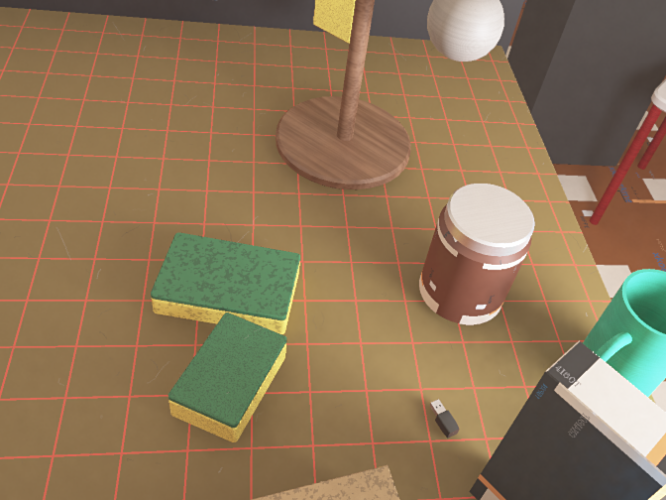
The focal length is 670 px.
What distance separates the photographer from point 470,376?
1.895 ft

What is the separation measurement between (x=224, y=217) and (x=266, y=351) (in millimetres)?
184

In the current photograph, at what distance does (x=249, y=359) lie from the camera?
532 mm

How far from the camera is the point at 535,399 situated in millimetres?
397

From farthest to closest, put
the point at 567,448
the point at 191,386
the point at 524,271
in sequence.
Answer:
the point at 524,271 → the point at 191,386 → the point at 567,448

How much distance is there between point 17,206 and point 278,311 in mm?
282

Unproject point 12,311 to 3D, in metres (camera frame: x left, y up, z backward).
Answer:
(0.266, -0.051, -0.576)

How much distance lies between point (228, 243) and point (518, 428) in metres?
0.311

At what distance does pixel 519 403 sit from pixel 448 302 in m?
0.106

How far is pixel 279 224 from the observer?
675 mm

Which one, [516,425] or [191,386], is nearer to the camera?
[516,425]

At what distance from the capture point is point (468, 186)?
576 millimetres

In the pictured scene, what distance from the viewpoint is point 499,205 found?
0.564 meters

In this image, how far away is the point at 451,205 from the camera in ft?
1.828

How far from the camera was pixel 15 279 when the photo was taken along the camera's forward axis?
598 millimetres

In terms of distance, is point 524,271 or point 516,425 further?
point 524,271

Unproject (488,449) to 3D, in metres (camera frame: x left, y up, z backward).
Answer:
(-0.125, -0.161, -0.533)

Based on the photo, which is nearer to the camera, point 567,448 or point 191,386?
point 567,448

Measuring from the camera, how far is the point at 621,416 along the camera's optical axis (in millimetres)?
364

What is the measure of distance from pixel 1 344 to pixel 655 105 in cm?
162.4

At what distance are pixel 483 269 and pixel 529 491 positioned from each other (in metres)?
0.181

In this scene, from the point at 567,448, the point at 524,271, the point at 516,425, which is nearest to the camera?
the point at 567,448

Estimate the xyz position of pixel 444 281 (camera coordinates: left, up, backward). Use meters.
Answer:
(-0.097, -0.027, -0.581)
